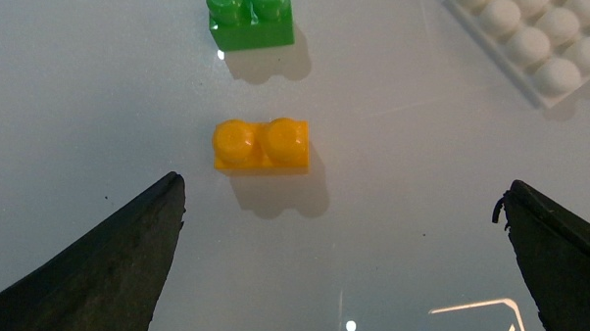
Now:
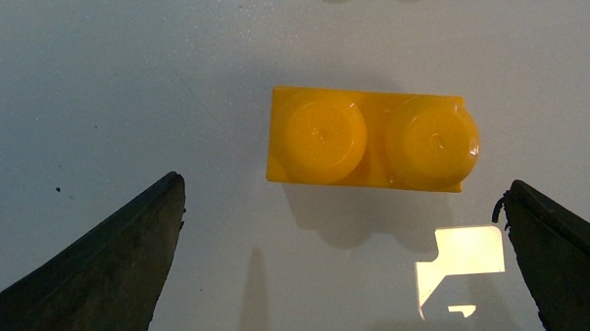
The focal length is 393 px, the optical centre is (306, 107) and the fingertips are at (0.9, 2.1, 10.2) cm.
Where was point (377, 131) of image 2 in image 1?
[263, 137]
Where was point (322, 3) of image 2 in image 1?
[250, 85]
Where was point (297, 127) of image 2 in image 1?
[221, 135]
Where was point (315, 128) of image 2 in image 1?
[229, 135]
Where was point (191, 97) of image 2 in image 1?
[179, 141]
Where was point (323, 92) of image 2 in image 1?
[234, 120]
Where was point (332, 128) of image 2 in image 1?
[236, 134]
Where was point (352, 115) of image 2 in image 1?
[245, 127]
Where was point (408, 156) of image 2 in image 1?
[270, 144]
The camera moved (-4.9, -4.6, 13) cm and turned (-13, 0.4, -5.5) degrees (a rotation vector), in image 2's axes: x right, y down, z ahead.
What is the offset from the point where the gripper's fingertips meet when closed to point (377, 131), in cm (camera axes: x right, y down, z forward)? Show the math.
Match in image 1: (263, 137)
Lens distortion: small
Without the rotation = (263, 137) rotated by (13, -0.4, 5.5) degrees = (261, 43)
Disparity in x = 261 - 377 = -116 px
Pixels from centre = 261 - 306 = -45 px
Depth = (focal length * move right - pixels from centre * move ahead) / disparity = (393 * (-4.9) - (-45) * 13) / (-116) = (-1925.7 - (-585)) / (-116) = -1340.7 / (-116) = 11.6 cm
Right of the camera = (x - centre x) * depth / focal length = (377 - 306) * 11.6 / 393 = 2.1 cm
Down from the camera = (y - centre y) * depth / focal length = (131 - 107) * 11.6 / 393 = 0.7 cm
From the fingertips = (right, down, depth) - fingertips = (2.1, 0.7, 11.6) - (0.9, 2.1, 10.2) = (1.2, -1.4, 1.4) cm
Between the fingers? no
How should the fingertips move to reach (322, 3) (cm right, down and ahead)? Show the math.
Match in image 1: (250, 85)
Lens distortion: small
Without the rotation = (250, 85) rotated by (13, -0.4, 5.5) degrees = (252, -13)
Disparity in x = 252 - 322 = -70 px
Pixels from centre = 252 - 306 = -54 px
Depth = (focal length * move right - pixels from centre * move ahead) / disparity = (393 * (-4.9) - (-54) * 13) / (-70) = (-1925.7 - (-702)) / (-70) = -1223.7 / (-70) = 17.5 cm
Right of the camera = (x - centre x) * depth / focal length = (322 - 306) * 17.5 / 393 = 0.7 cm
Down from the camera = (y - centre y) * depth / focal length = (3 - 107) * 17.5 / 393 = -4.6 cm
From the fingertips = (right, down, depth) - fingertips = (0.7, -4.6, 17.5) - (0.9, 2.1, 10.2) = (-0.2, -6.7, 7.3) cm
Between the fingers? no
